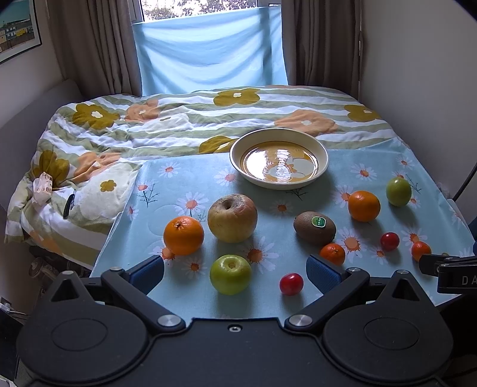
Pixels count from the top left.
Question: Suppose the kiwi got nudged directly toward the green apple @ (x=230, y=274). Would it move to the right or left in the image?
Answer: Left

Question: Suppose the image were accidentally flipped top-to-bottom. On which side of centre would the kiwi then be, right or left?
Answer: Right

